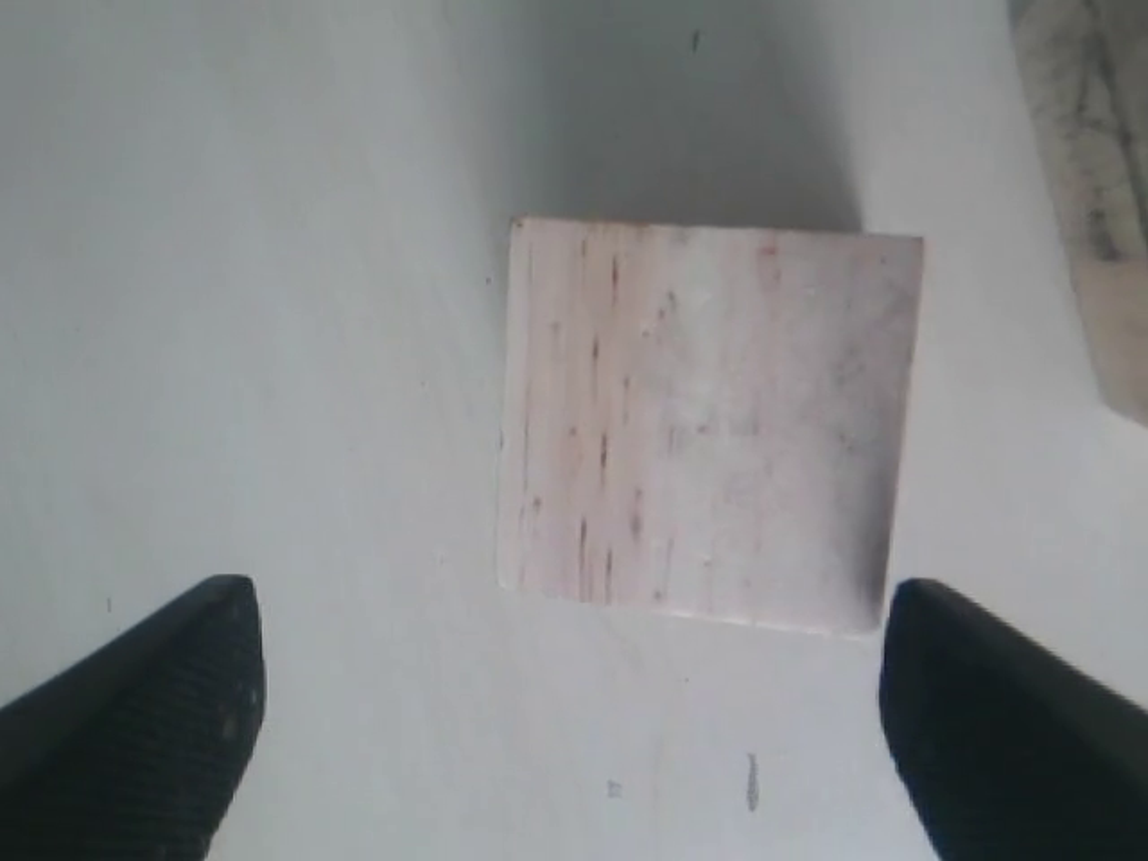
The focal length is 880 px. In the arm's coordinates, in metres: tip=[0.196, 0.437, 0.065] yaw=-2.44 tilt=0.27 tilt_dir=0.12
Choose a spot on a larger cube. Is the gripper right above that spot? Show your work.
Larger cube: pixel (709, 422)
Going straight down, the gripper lands at: (594, 576)
Error right in the image ≈ 0.016 m
Error up in the image ≈ 0.025 m
Image right, in the arm's axes = (cos(yaw), sin(yaw)) = (cos(-2.44), sin(-2.44)) = (-0.764, -0.645)
Image up, in the arm's axes = (-sin(yaw), cos(yaw)) = (0.645, -0.764)
Move = error right × image right + error up × image up = 0.016 × (-0.764, -0.645) + 0.025 × (0.645, -0.764) = (0.004, -0.029) m
Goal = tip + move = (0.196, 0.437) + (0.004, -0.029) = (0.200, 0.408) m
Distance to move = √(0.004² + (-0.029)²) = 0.029 m
Lined up (within 0.02 m)? 0.029 ≥ 0.02, so no
